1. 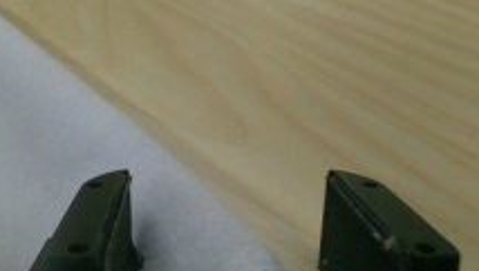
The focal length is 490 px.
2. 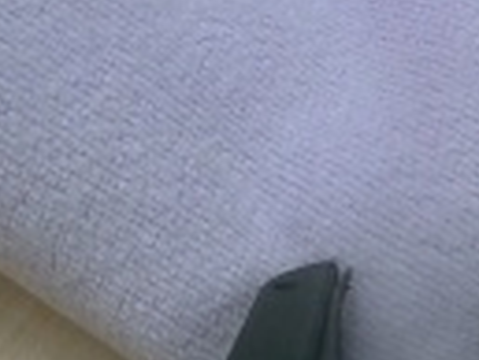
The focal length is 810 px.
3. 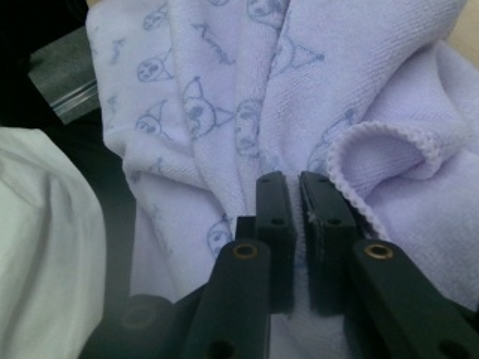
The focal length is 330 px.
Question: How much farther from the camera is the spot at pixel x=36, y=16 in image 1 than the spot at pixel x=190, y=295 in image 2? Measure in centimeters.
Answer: 7.9 centimetres.

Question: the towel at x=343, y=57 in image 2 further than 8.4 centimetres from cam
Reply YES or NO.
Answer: YES.

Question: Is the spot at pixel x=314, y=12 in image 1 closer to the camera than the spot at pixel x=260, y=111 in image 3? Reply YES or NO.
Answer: NO.

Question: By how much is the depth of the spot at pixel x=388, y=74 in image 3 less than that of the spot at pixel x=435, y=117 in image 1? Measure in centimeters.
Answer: 3.4 centimetres.

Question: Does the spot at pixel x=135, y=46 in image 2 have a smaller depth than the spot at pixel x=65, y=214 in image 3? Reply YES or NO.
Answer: YES.

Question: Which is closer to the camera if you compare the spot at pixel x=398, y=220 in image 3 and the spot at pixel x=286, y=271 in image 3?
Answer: The spot at pixel x=286, y=271 in image 3.

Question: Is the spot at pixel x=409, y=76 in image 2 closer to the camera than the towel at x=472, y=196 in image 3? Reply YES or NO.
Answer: NO.

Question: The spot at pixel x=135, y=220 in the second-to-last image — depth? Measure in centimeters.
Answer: 10.5 centimetres.

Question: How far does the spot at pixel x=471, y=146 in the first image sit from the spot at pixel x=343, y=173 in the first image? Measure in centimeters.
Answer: 6.0 centimetres.

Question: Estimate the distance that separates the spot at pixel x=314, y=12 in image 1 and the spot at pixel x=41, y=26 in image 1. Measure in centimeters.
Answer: 10.0 centimetres.

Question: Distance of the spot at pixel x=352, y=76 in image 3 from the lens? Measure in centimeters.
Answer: 11.3 centimetres.

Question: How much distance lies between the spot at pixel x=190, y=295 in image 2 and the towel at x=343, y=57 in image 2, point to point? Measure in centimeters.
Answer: 4.7 centimetres.

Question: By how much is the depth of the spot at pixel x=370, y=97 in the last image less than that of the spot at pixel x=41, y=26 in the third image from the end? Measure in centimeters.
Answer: 6.8 centimetres.

